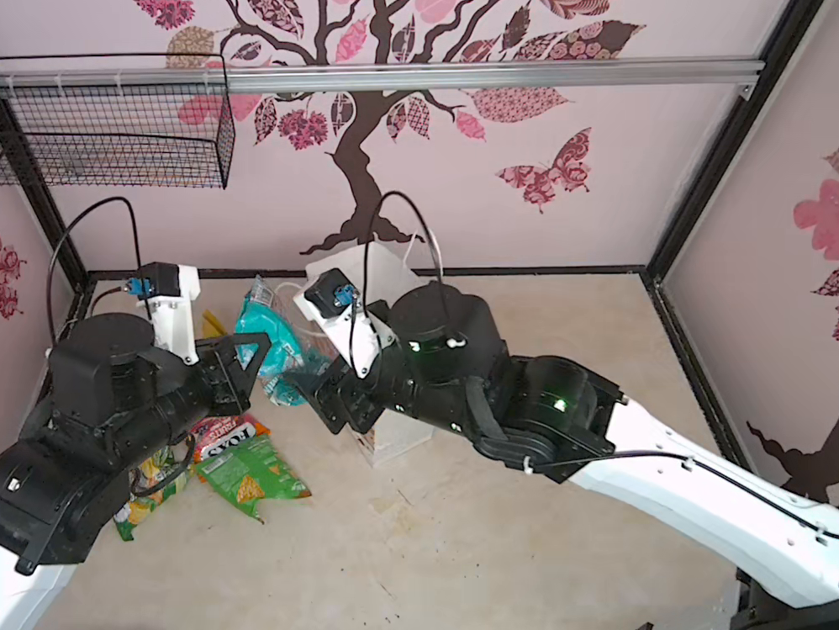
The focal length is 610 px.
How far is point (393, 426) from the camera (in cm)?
73.7
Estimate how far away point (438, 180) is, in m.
1.136
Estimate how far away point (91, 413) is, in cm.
42.1
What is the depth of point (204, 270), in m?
1.289
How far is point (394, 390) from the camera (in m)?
0.513
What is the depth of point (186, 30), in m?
0.906
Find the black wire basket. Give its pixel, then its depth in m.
(150, 124), 1.092 m
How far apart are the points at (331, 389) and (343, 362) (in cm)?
2.7
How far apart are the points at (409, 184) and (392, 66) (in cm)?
23.8
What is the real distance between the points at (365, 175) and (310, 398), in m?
0.687
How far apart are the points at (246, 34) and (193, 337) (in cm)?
58.4
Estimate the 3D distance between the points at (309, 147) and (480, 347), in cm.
73.9
